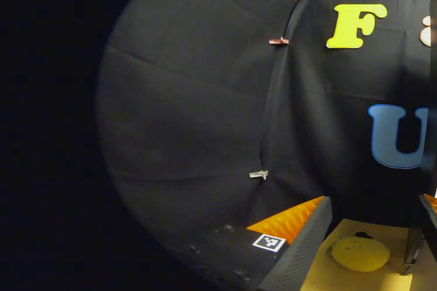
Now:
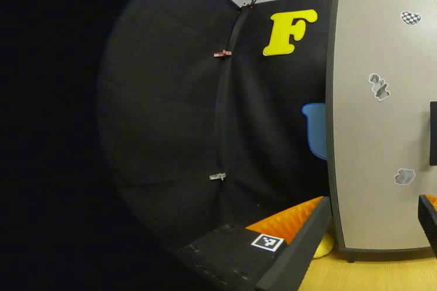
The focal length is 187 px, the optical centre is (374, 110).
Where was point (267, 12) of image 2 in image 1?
[329, 2]
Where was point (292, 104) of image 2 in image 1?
[357, 102]
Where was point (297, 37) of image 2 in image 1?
[366, 32]
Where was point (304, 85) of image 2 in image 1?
[371, 83]
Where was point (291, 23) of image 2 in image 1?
[359, 16]
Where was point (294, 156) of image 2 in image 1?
[352, 160]
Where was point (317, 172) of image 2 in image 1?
[375, 178]
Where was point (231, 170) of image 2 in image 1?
[275, 168]
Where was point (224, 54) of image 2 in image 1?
[281, 42]
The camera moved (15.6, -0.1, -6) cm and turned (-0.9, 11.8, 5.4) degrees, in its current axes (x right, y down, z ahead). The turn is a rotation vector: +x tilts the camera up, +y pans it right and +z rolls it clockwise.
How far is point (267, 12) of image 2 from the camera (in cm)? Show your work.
Same point in image 1: (329, 2)
Lens distortion: too large to triangulate
Depth by eye ≈ 84.8 cm
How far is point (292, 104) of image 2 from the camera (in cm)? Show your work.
Same point in image 1: (357, 102)
Lens distortion: too large to triangulate
Depth by eye ≈ 85.7 cm
